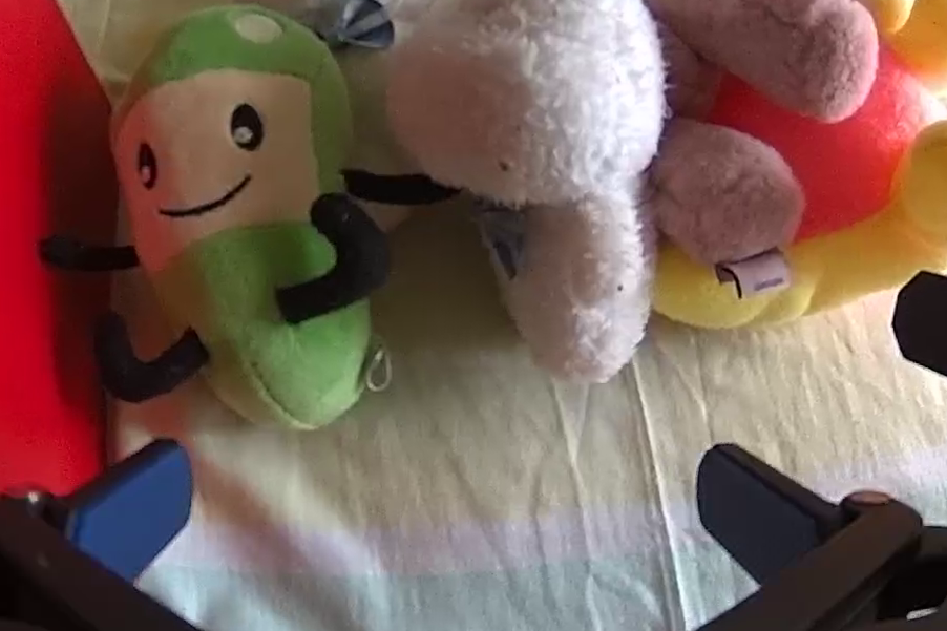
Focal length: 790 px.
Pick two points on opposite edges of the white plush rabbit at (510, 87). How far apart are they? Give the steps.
Physical span ≈ 7.2 cm
Endpoints: (390, 84), (663, 91)
Span in the image = √((663 - 390)² + (91 - 84)²) = 273 px
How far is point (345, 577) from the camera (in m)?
0.234
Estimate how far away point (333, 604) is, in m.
0.230
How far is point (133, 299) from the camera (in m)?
0.257
